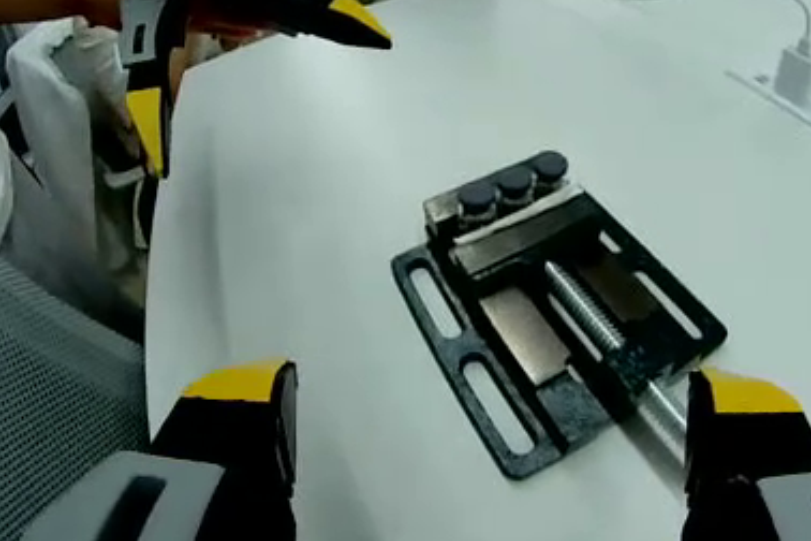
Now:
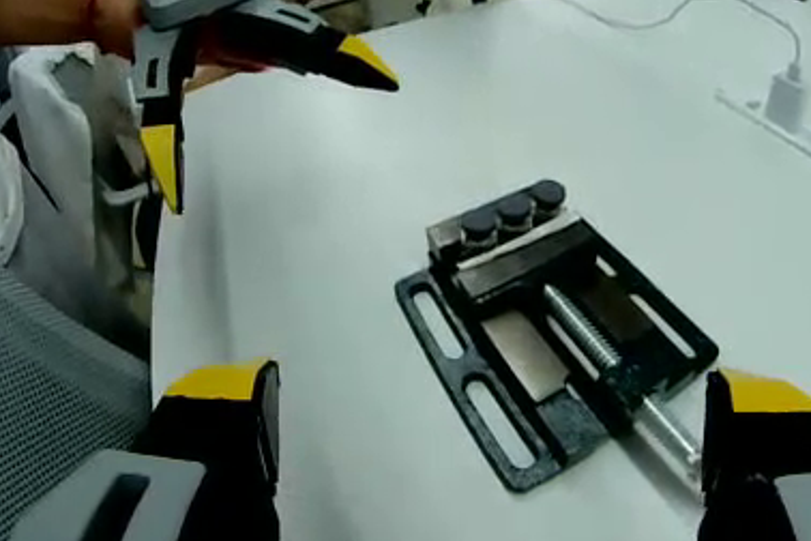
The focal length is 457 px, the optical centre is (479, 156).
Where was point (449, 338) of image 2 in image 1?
[446, 316]
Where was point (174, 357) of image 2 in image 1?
[169, 340]
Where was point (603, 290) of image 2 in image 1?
[607, 268]
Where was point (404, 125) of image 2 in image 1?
[404, 97]
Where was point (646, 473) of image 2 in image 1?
[650, 461]
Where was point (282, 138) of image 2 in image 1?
[279, 112]
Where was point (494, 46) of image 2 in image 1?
[496, 16]
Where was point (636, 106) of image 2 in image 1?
[641, 78]
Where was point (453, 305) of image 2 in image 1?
[451, 283]
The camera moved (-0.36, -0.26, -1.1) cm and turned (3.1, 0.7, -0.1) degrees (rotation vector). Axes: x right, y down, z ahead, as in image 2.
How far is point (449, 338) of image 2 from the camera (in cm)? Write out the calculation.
Match in image 1: (446, 316)
Lens distortion: too large to triangulate
Depth by eye ~ 24.4 cm
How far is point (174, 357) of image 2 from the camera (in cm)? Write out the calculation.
Match in image 1: (169, 340)
Lens distortion: too large to triangulate
Depth by eye ~ 22.7 cm
